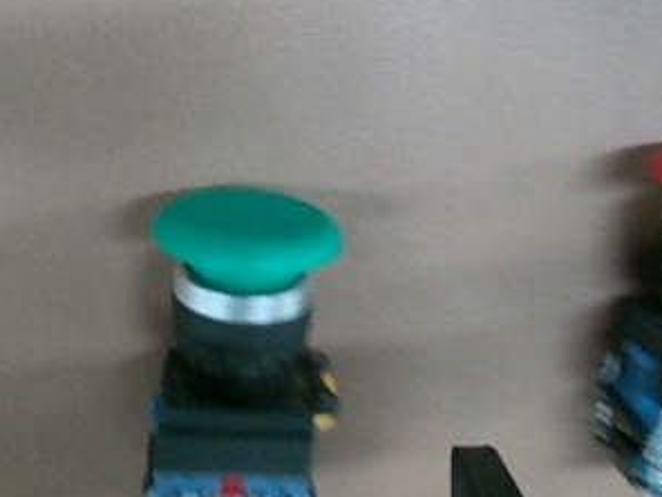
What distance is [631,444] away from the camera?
204mm

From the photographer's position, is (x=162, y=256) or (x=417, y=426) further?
(x=417, y=426)

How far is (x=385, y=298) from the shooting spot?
0.207 metres

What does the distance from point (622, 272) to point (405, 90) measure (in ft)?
0.225

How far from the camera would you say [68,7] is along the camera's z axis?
175mm

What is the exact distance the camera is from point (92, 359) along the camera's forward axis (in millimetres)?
203

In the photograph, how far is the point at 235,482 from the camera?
0.601ft

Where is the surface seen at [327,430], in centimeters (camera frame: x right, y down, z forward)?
(-0.1, 4.4, 21.7)

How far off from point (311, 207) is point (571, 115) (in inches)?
2.46

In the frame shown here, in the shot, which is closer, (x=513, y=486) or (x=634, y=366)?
(x=513, y=486)

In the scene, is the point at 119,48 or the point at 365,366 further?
the point at 365,366

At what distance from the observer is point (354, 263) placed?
203 mm

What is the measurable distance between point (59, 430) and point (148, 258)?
0.159 feet

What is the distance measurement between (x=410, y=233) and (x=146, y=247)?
6.0cm

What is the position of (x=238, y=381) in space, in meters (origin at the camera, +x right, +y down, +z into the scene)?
(-0.019, 0.027, 0.180)

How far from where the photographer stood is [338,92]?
0.622 feet

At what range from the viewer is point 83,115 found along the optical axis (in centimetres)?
18.3

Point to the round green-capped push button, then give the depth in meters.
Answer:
[242, 372], 0.180 meters
